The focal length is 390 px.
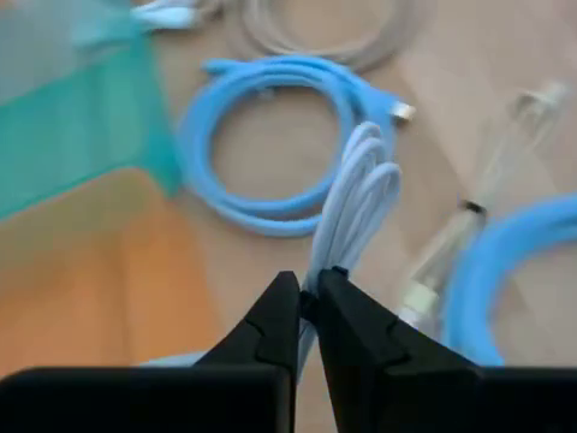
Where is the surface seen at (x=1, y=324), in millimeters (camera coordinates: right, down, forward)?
(-212, 80, 272)

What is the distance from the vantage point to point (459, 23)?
289 millimetres

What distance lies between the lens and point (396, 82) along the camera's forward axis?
28.3 centimetres

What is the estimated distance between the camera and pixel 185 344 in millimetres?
245

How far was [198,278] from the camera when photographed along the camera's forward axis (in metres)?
0.262

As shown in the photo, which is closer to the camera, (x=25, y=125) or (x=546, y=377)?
(x=546, y=377)

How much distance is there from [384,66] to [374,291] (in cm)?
16.6

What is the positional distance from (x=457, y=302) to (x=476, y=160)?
0.310ft

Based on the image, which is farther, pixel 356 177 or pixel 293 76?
pixel 293 76

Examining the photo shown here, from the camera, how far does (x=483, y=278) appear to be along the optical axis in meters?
0.216

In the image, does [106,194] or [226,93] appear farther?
[226,93]

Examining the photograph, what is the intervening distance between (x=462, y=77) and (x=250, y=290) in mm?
206

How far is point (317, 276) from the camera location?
0.101m

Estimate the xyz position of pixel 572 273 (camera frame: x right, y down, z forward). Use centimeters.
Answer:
(15.6, 3.2, 22.1)

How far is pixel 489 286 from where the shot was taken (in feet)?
0.706

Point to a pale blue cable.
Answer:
(356, 207)

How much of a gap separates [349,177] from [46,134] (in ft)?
1.079

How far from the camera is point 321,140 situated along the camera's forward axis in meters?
0.280
